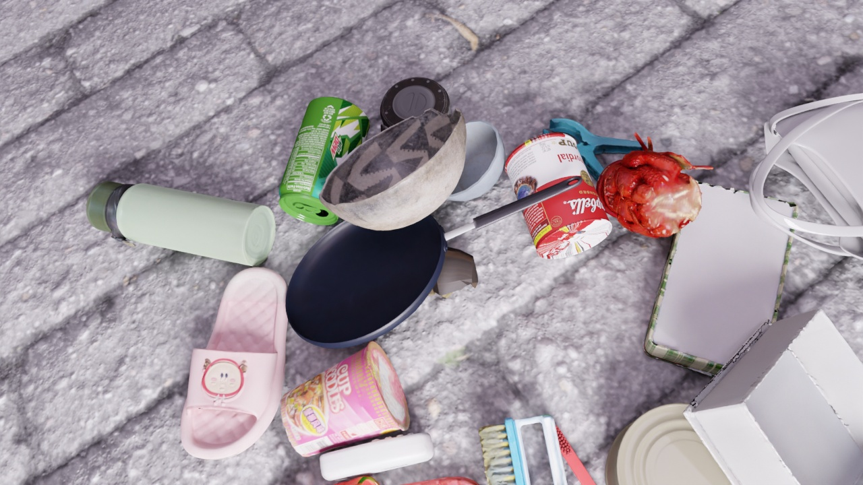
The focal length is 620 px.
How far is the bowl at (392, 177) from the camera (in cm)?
68.4
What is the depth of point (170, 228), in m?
0.730
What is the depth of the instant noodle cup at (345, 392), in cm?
64.1
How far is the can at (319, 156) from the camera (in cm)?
77.1
